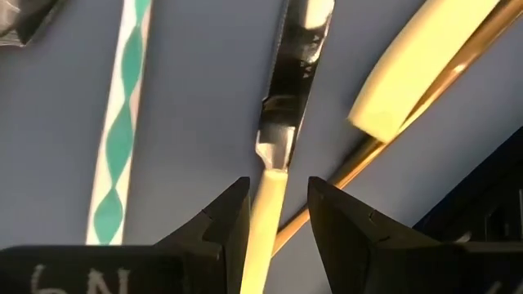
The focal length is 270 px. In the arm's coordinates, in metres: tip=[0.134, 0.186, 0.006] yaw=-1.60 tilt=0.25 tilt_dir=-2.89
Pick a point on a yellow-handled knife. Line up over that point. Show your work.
Yellow-handled knife: at (274, 176)
Going straight down, the gripper lands at: (285, 189)
Gap right in the image ≈ -0.005 m
Gap up in the image ≈ 0.007 m
Image right, in the arm's axes = (cos(yaw), sin(yaw)) = (cos(-1.60), sin(-1.60)) = (-0.029, -1.000)
Image up, in the arm's axes = (-sin(yaw), cos(yaw)) = (1.000, -0.029)
Move = gap right · image right + gap up · image up = -0.005 · (-0.029, -1.000) + 0.007 · (1.000, -0.029) = (0.007, 0.005) m
New position = tip + move = (0.134, 0.186) + (0.007, 0.005) = (0.141, 0.191) m
Length of the move = √(0.007² + 0.005²) = 0.009 m
Lined up before the move (within 0.02 m)? 0.009 < 0.02, so yes
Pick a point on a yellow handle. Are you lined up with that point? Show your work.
Yellow handle: at (421, 66)
Going straight down, the gripper lands at: (285, 189)
Gap right in the image ≈ 0.042 m
Gap up in the image ≈ 0.050 m
Image right, in the arm's axes = (cos(yaw), sin(yaw)) = (cos(-1.60), sin(-1.60)) = (-0.029, -1.000)
Image up, in the arm's axes = (-sin(yaw), cos(yaw)) = (1.000, -0.029)
Move = gap right · image right + gap up · image up = 0.042 · (-0.029, -1.000) + 0.050 · (1.000, -0.029) = (0.049, -0.043) m
New position = tip + move = (0.134, 0.186) + (0.049, -0.043) = (0.183, 0.143) m
Length of the move = √(0.049² + (-0.043)²) = 0.065 m
Lined up (within 0.02 m)? 0.065 ≥ 0.02, so no
